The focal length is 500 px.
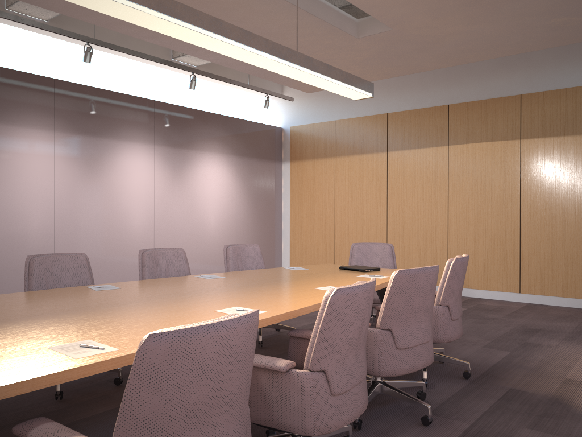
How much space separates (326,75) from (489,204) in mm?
4479

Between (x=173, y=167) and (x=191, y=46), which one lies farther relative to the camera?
(x=173, y=167)

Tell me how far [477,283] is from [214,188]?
15.1 ft

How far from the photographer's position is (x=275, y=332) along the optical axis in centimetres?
543

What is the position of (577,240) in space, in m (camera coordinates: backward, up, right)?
(-6.92, -0.31, 3.94)

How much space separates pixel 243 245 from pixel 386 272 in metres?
1.63

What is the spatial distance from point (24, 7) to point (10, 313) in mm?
4924

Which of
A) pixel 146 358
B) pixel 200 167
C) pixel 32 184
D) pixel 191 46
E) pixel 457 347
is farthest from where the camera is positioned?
pixel 200 167

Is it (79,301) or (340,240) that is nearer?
(79,301)

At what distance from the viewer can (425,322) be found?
3.11 metres

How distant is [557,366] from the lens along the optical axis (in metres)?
4.22

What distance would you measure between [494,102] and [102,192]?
19.4 ft

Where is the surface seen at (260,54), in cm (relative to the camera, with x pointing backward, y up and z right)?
(-359, 117, -22)

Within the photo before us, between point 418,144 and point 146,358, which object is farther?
point 418,144

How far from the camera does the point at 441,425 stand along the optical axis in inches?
119

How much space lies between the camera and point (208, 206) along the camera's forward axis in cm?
866

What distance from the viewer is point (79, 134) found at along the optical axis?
6851 millimetres

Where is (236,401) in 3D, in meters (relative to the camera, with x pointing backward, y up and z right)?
(-1.59, -0.58, -0.17)

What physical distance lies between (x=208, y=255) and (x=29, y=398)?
5267mm

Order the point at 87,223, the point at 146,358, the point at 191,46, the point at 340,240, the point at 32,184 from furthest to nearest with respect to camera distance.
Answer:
the point at 340,240 > the point at 87,223 > the point at 32,184 > the point at 191,46 > the point at 146,358

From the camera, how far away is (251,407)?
2.26 meters

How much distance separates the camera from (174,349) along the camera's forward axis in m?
1.35

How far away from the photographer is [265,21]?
188 inches
